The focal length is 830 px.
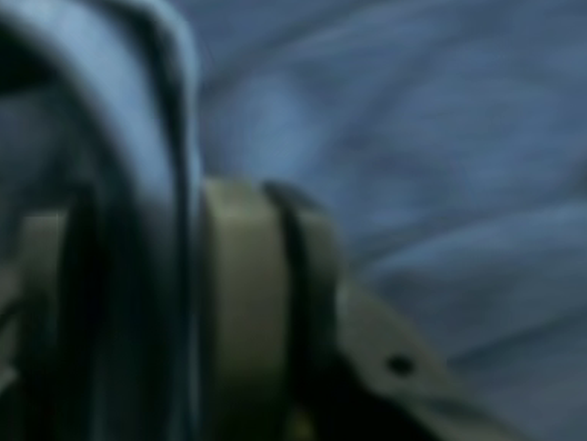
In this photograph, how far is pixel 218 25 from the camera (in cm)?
21.5

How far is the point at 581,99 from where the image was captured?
0.234 meters

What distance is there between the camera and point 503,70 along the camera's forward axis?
9.01 inches

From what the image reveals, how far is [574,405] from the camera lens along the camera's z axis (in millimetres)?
216

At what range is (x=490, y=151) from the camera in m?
0.223

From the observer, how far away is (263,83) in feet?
0.685

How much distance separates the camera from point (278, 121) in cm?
20.7

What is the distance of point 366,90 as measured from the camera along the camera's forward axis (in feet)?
0.711

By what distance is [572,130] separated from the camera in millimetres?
231
